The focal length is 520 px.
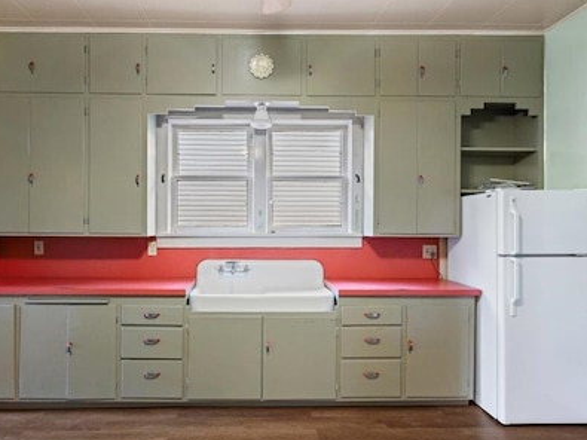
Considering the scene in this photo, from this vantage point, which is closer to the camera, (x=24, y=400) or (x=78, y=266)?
(x=24, y=400)

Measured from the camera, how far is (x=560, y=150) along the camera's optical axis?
380cm

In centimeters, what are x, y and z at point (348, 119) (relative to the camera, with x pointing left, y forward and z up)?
(-43, 418, 81)

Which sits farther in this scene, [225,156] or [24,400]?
[225,156]

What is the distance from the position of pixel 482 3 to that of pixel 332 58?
1.05 metres

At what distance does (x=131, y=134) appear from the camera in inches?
147

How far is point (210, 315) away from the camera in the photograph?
3.51m

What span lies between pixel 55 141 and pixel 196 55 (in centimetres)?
122

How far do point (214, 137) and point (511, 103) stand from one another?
2275 millimetres

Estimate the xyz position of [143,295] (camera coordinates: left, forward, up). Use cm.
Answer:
(103, 346, -51)

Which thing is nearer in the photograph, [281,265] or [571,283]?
[571,283]

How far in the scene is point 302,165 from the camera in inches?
166

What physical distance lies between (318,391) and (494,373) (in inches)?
45.3

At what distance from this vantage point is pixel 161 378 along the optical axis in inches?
137

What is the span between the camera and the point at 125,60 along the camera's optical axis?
3707 millimetres

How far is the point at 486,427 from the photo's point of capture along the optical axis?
336 centimetres

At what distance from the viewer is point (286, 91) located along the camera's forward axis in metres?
3.83

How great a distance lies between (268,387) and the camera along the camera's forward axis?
11.6 feet

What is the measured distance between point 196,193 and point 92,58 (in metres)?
1.27

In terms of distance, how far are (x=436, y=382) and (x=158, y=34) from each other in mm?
3185

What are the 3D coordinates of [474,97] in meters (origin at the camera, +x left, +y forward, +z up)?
(-1.34, 3.95, 0.91)
